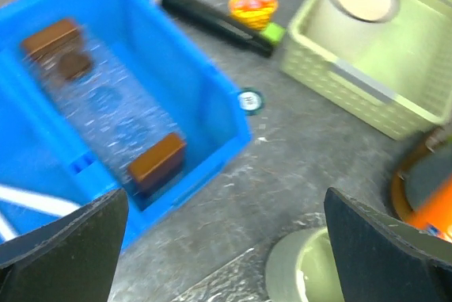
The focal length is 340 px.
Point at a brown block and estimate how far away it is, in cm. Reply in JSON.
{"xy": [156, 166], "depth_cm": 31.5}
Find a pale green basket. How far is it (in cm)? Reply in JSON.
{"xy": [412, 84], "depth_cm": 49.7}
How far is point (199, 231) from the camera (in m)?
0.382
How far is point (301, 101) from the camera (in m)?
0.462
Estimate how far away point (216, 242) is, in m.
0.381
